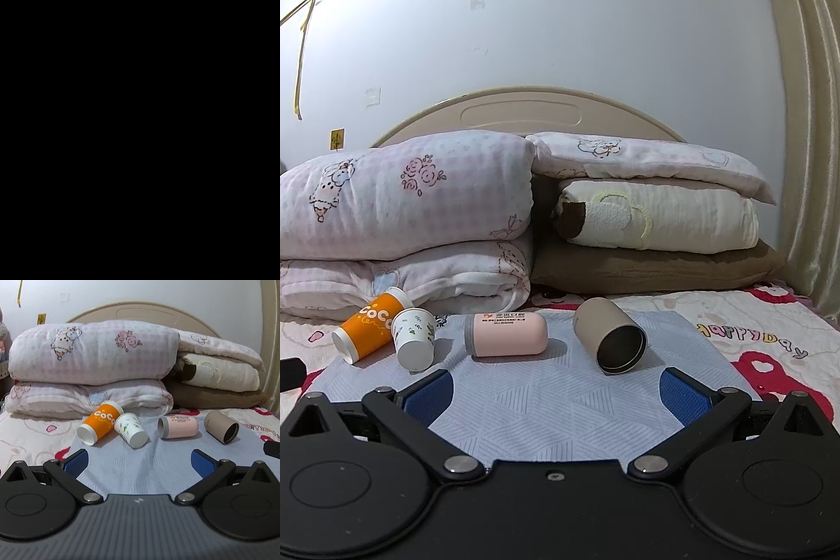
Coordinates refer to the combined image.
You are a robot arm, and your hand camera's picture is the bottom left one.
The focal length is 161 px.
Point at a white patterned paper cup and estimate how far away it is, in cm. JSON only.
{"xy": [130, 429], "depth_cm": 39.1}
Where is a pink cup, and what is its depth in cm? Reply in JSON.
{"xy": [177, 427], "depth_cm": 42.5}
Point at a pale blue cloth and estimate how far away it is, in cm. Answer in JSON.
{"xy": [135, 469], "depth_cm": 32.6}
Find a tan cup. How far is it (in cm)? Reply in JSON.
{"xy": [221, 429], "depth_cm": 41.7}
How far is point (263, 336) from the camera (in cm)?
99.7
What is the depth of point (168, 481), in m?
0.304
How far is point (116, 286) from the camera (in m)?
0.839
